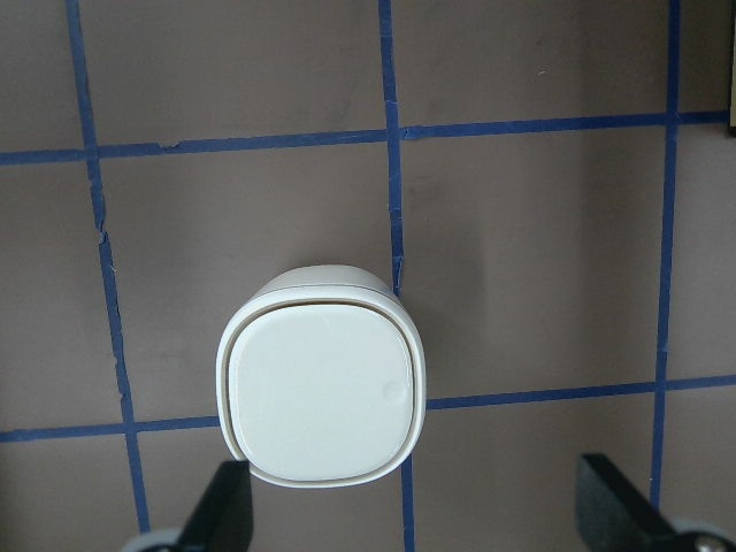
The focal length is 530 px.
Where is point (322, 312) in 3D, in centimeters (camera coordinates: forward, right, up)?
(31.9, -3.1, -2.4)

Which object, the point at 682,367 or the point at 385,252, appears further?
the point at 682,367

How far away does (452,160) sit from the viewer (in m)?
0.44

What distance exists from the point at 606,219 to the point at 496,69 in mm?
158

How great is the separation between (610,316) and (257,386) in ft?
1.05

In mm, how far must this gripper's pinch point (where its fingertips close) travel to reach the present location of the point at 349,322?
166

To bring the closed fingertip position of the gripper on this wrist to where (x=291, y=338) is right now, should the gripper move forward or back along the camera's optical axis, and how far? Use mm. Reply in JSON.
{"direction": "forward", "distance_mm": 161}

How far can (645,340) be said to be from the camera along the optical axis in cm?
47.8

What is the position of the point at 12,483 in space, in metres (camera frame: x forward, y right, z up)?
(0.472, -0.325, -0.189)

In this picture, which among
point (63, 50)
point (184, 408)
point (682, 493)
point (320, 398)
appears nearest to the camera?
point (320, 398)

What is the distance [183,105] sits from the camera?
0.42m

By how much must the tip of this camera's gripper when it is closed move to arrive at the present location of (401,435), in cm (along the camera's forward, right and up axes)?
(18.3, 0.7, -4.5)

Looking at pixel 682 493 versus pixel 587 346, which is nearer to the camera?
pixel 587 346

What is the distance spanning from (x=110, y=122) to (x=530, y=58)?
0.34 m

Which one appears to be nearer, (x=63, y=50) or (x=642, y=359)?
(x=63, y=50)

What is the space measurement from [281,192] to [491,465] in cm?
31.1

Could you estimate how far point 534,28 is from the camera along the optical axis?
1.392 ft

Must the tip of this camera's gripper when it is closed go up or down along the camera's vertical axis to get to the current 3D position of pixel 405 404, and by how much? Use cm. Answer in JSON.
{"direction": "down", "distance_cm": 2.3}

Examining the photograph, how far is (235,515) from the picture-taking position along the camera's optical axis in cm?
12.7

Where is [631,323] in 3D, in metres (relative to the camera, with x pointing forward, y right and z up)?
(0.474, 0.230, -0.046)

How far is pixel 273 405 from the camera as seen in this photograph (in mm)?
327

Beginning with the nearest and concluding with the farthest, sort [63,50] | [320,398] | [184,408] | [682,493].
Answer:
[320,398] < [63,50] < [184,408] < [682,493]

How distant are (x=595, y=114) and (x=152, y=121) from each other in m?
0.36

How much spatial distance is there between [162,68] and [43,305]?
22.0cm

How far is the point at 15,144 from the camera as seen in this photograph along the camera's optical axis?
41.9cm

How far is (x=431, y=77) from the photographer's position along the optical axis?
1.402 feet

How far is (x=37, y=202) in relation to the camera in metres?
0.43
